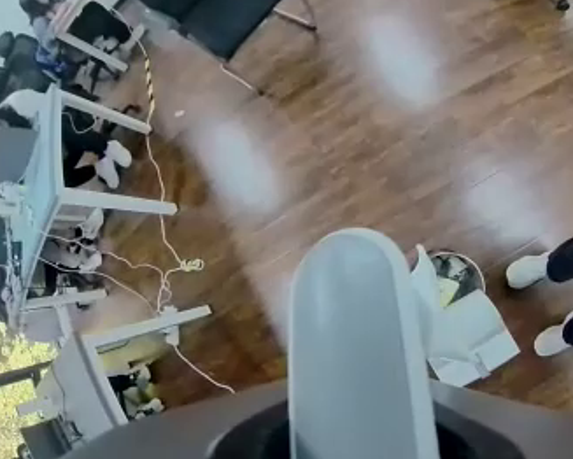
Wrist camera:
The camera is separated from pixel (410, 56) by 103.8 centimeters.
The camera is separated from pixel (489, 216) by 85.6 centimeters.
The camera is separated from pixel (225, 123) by 151.2 centimeters.
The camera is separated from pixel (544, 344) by 67.7 centimeters.
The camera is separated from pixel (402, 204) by 103.3 centimeters.
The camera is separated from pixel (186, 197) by 161.2 centimeters.
